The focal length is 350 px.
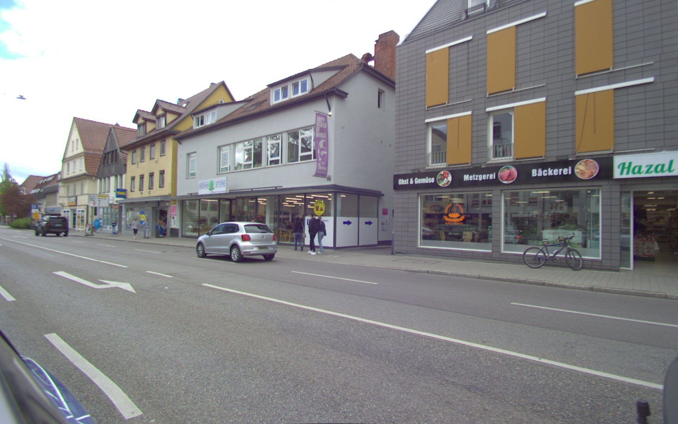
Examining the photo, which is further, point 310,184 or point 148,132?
point 148,132

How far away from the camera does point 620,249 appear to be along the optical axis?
33.8ft

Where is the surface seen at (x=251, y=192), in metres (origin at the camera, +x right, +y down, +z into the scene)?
(-4.95, -1.04, 21.10)

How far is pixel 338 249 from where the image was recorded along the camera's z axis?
17.8 metres

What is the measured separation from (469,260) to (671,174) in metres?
5.97

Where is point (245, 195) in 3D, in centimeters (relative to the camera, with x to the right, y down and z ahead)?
(-578, -98, 2310)

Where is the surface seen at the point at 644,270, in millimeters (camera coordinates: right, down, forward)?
(8988, 1678, 10178)

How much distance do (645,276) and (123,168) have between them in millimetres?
41709

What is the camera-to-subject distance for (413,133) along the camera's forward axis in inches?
585

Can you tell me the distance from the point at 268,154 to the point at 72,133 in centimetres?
4441

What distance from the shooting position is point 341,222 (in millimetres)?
18486

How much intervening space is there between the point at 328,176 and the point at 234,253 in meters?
7.25

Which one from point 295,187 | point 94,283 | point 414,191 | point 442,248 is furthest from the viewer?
point 295,187

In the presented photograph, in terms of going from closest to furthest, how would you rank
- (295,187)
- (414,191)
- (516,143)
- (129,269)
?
(129,269)
(516,143)
(414,191)
(295,187)

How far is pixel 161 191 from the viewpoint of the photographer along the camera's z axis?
102 ft

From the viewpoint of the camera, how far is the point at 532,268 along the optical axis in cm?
1070

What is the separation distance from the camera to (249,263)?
1188 cm

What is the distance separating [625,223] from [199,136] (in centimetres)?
2575

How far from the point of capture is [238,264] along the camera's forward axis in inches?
457

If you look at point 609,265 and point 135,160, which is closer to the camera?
point 609,265

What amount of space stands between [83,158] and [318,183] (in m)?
42.8

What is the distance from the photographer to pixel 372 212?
2138 centimetres
